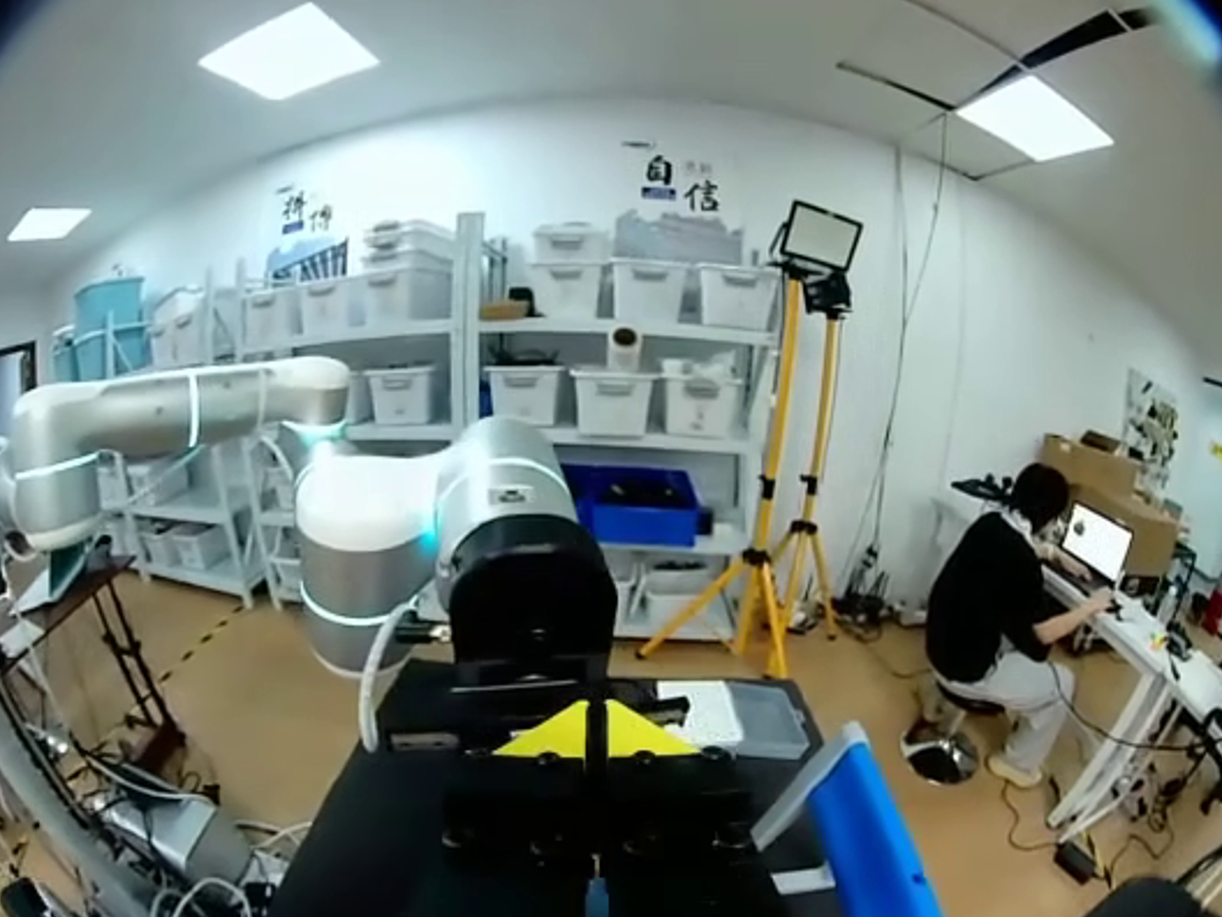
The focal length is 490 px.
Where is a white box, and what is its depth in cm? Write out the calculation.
Pixel: (526, 392)
Edge pixels: (491, 395), (556, 395)
Span in pixels = 556 - 491 = 65 px
Real span ≈ 24.8 cm
Depth = focal length × real span / span in pixels = 490 × 24.8 / 65 = 187.0 cm
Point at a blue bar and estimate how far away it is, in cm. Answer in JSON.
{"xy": [859, 844], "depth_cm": 24.9}
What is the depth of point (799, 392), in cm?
213.5
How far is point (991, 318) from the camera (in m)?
1.904
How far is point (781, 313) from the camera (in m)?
1.571
